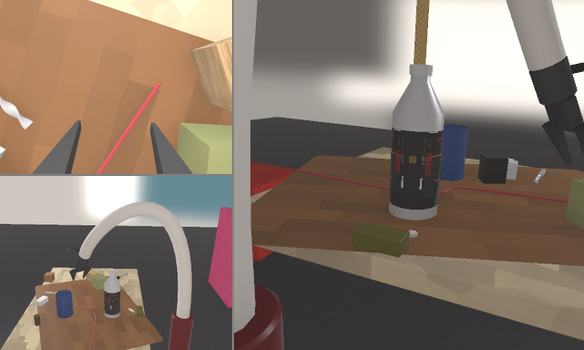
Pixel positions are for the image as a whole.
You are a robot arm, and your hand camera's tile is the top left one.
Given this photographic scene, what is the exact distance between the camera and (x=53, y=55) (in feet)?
0.600

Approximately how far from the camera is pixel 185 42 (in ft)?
0.605

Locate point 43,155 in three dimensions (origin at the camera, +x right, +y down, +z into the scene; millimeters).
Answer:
(-78, 74, 194)

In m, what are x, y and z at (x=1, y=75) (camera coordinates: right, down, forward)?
(-0.119, -0.012, 0.184)

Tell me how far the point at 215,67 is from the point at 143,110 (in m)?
0.082

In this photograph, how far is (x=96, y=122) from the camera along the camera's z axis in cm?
19.2

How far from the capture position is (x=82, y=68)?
18.5cm

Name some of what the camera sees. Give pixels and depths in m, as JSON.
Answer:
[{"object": "block", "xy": [230, 162], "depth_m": 0.136}]

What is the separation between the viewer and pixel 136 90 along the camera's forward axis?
0.189 meters

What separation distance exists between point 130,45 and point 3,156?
0.181 meters

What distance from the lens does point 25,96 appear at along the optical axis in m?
0.187

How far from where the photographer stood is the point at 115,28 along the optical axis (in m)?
0.181

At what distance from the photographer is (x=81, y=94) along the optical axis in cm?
18.8

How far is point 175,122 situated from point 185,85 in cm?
4.2

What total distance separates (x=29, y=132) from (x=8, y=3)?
0.136 meters
